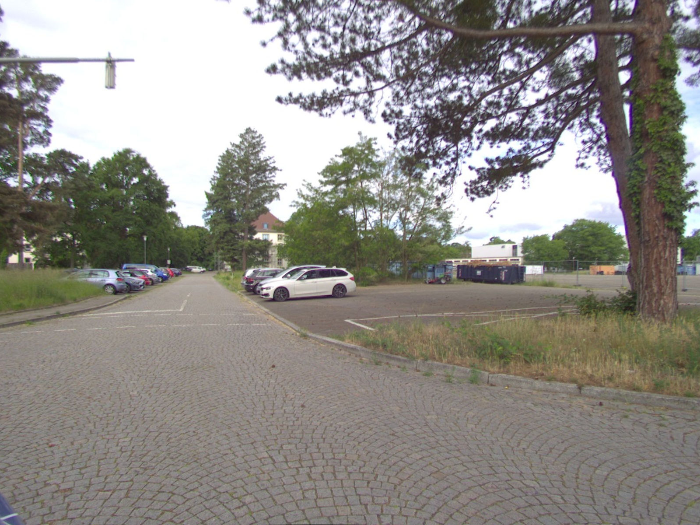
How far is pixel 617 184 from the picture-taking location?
10473 mm

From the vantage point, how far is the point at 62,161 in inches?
2445

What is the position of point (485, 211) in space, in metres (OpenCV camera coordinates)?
(4.83, -1.78, 15.98)

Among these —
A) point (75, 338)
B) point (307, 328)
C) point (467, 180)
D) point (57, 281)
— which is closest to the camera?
point (75, 338)

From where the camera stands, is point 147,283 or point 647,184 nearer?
point 647,184

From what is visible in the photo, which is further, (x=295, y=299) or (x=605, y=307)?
(x=295, y=299)

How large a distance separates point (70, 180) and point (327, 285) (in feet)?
203

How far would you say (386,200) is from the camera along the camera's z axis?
102 ft

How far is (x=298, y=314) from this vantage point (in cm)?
1385

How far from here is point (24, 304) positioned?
1413 cm

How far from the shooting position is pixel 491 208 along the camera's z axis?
15836 mm

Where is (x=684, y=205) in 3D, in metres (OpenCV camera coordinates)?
(6.38, -1.07, 8.82)

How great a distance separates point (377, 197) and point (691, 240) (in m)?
25.7

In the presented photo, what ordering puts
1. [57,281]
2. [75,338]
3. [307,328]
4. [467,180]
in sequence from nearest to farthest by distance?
[75,338]
[307,328]
[467,180]
[57,281]

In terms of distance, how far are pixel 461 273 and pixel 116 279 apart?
100 feet

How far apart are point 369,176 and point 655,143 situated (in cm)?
2145

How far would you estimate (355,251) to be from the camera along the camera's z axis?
31325mm

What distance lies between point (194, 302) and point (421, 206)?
813 inches

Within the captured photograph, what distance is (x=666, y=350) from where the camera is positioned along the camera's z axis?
650cm

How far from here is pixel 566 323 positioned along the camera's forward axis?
9023 millimetres

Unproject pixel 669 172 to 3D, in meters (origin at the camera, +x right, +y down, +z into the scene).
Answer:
(6.06, -1.67, 8.75)

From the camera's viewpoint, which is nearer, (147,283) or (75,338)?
(75,338)

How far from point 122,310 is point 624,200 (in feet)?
50.9
